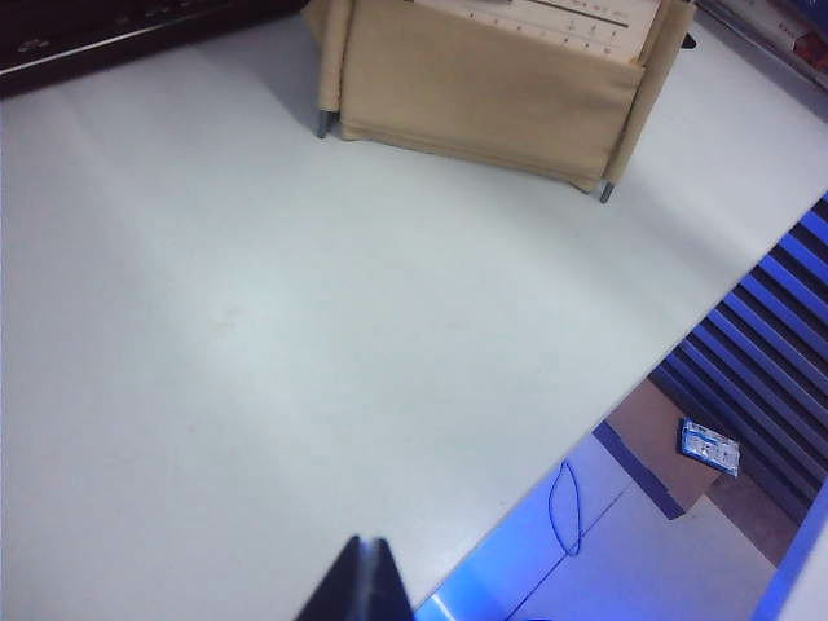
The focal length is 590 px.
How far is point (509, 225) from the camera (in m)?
0.356
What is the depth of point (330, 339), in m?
0.284
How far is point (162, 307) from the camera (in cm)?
27.1
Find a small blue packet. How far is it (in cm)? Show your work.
Pixel: (709, 448)
Edges: (680, 433), (739, 462)
Span in the image = sqrt((739 - 680)**2 + (462 - 433)**2) = 66 px
Physical span ~ 13.6 cm
Depth = focal length * physical span / span in the image = 590 * 13.6 / 66 = 121.6 cm
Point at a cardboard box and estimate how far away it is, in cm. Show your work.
Pixel: (673, 448)
Edges: (630, 477), (678, 434)
Span in the image = sqrt((678 - 630)**2 + (477 - 434)**2) = 64 px
Physical span ~ 13.9 cm
Depth = focal length * physical span / span in the image = 590 * 13.9 / 64 = 128.1 cm
